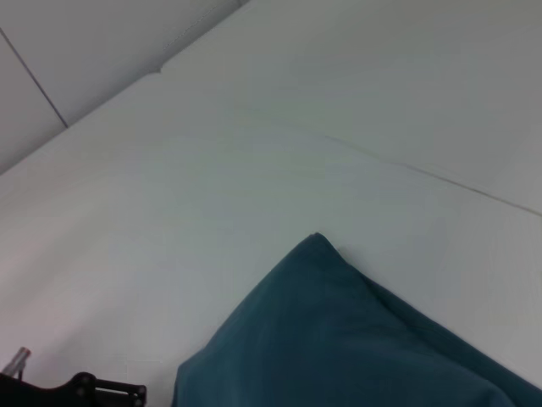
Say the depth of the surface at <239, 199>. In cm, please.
The depth is 57.5 cm.
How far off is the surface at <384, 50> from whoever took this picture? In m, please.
That's 0.699 m.
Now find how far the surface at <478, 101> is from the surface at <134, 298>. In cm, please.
About 42.1 cm, straight-line.
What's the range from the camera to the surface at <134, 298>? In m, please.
It's roughly 0.519 m from the lens.
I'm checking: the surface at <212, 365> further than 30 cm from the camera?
Yes.
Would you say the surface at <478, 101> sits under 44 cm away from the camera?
No.
